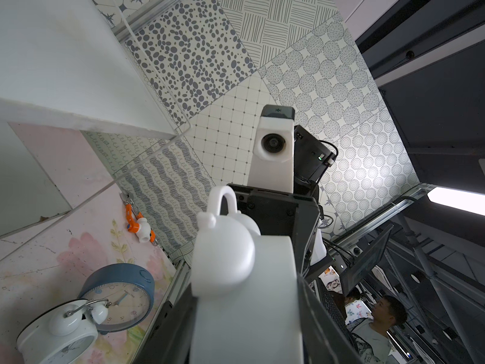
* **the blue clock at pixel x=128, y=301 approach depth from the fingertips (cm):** 17.9
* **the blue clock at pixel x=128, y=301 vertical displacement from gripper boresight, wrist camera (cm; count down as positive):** 27.5
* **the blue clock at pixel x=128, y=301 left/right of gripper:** left
